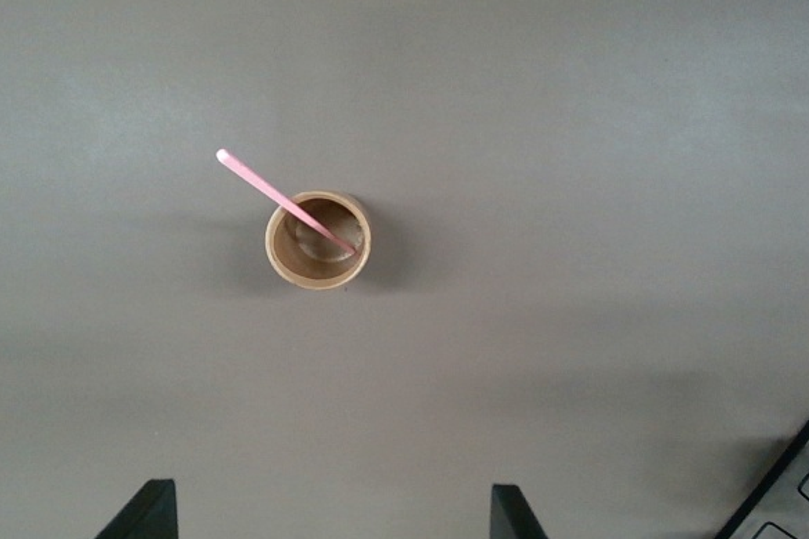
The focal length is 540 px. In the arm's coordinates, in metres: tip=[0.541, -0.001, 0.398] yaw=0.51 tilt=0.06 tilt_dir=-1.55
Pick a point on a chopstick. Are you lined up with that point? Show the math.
Chopstick: pixel (285, 202)
Where the gripper would land: (371, 292)
Offset right in the image ≈ -0.059 m
Offset up in the image ≈ 0.091 m
Image right, in the arm's axes = (cos(yaw), sin(yaw)) = (cos(0.51), sin(0.51)) = (0.873, 0.488)
Image up, in the arm's axes = (-sin(yaw), cos(yaw)) = (-0.488, 0.873)
Move = offset right * image right + offset up * image up = -0.059 * (0.873, 0.488) + 0.091 * (-0.488, 0.873) = (-0.096, 0.051) m
New position = tip + move = (0.541, -0.001) + (-0.096, 0.051) = (0.445, 0.050) m
Distance to move = sqrt((-0.096)^2 + 0.051^2) = 0.109 m
Lined up (within 0.02 m)? 0.109 >= 0.02, so no
